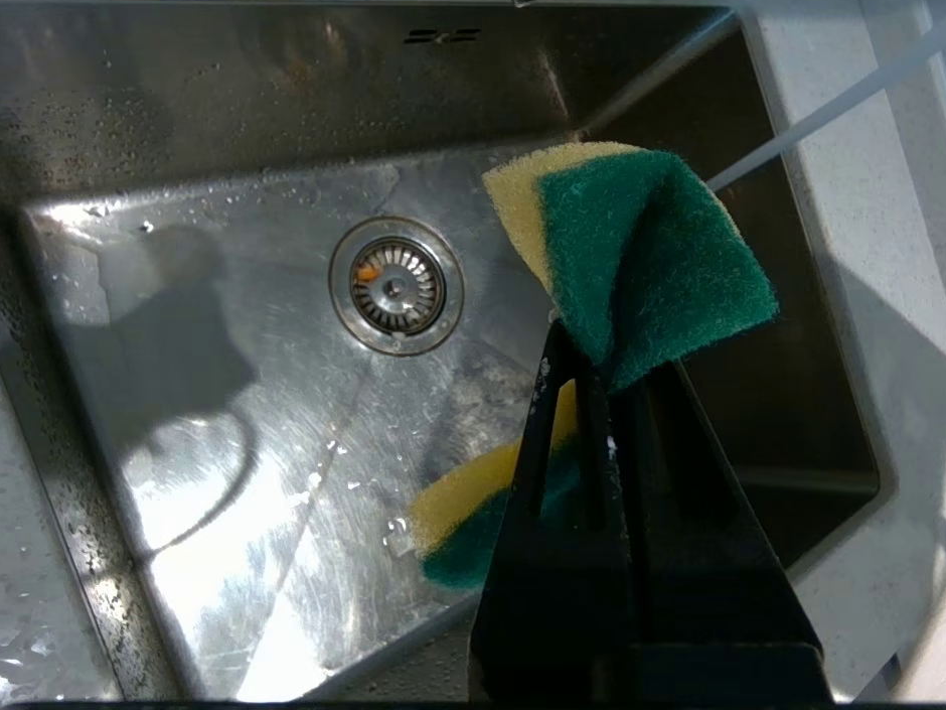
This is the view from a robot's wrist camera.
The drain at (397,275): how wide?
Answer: 11.3 centimeters
